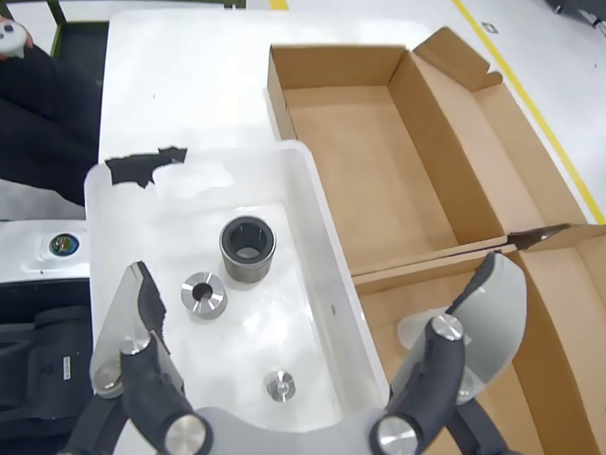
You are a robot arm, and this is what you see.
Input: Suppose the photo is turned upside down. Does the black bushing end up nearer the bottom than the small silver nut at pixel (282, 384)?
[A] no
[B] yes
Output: [B] yes
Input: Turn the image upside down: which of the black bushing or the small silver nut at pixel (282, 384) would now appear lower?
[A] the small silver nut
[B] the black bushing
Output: [B] the black bushing
